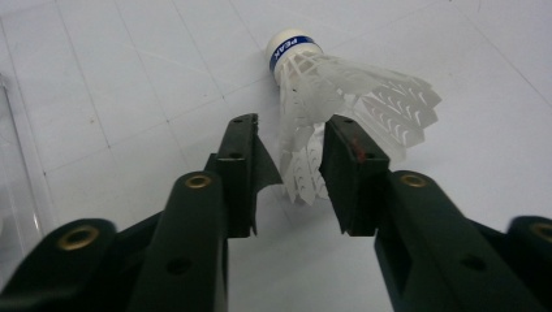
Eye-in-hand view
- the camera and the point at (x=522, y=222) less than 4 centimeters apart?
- no
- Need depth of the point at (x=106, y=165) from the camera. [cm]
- 13.0 centimeters
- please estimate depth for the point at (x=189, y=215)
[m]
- 0.065 meters
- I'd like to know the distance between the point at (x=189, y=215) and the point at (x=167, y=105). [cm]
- 9.3 centimeters
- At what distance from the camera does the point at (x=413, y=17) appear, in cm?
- 16.4 centimeters
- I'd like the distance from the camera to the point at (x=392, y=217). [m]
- 0.073 meters
